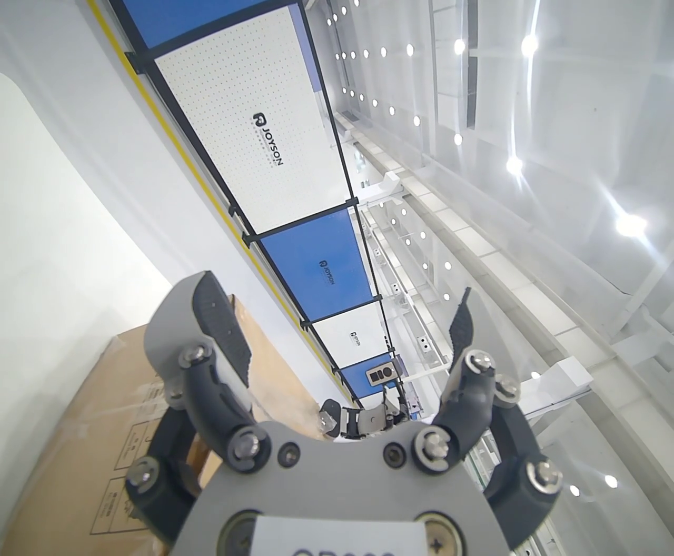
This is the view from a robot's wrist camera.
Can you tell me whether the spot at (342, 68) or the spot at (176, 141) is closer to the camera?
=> the spot at (176, 141)
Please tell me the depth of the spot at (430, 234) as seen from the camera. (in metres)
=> ~9.67 metres
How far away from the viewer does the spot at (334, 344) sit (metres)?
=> ~3.77 metres
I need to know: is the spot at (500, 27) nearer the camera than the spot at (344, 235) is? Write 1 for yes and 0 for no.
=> 0
